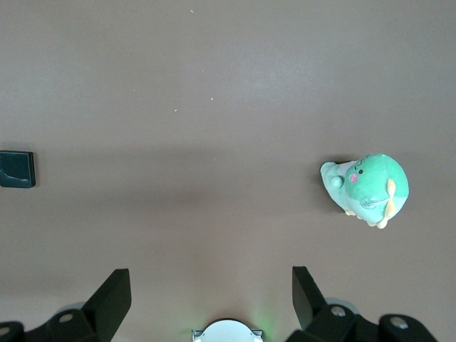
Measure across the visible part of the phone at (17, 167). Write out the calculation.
Physical size ≈ 8.5 cm
Opposite edges: (17, 151), (17, 187)
Size in pixels = 187 − 151 = 36 px
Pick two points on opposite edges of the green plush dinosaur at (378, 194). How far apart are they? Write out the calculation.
Physical size ≈ 13.1 cm
Opposite edges: (346, 162), (397, 213)
Size in pixels = √((397 − 346)² + (213 − 162)²) = 72 px
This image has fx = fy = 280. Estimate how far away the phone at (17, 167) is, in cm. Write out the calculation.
Distance = focal length × physical size ÷ size in pixels = 280 × 8.5 ÷ 36 = 66.1 cm
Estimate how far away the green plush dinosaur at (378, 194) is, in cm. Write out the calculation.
Distance = focal length × physical size ÷ size in pixels = 280 × 13.1 ÷ 72 = 50.9 cm
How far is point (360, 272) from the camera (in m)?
0.697
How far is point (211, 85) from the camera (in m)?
0.595
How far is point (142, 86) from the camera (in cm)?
59.6
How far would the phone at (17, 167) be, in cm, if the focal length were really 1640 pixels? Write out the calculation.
Distance = focal length × physical size ÷ size in pixels = 1640 × 8.5 ÷ 36 = 387.2 cm
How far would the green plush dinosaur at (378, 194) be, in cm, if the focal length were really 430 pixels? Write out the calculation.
Distance = focal length × physical size ÷ size in pixels = 430 × 13.1 ÷ 72 = 78.2 cm
